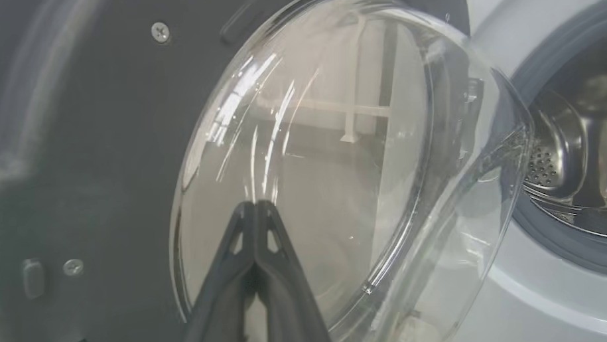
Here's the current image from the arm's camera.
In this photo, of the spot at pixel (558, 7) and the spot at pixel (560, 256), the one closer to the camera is the spot at pixel (558, 7).
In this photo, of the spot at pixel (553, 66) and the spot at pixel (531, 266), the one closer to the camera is the spot at pixel (553, 66).
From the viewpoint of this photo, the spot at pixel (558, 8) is 37.7cm away.
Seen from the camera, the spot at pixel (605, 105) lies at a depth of 66.2cm.
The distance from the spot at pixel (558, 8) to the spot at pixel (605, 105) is 41.3cm.
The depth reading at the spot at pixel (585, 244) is 44.7cm.
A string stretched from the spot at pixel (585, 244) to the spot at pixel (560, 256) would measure 3.3cm.
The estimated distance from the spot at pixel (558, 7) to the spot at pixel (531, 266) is 33.5cm.
